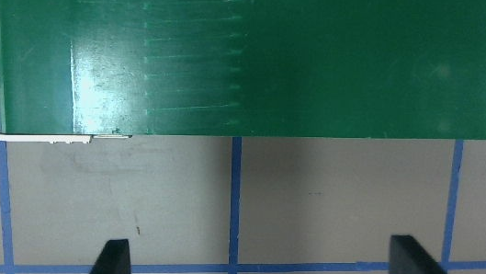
What's the spacing between the jaw tips and the bare belt near (248, 48) in mm? Leave out the unit.

229

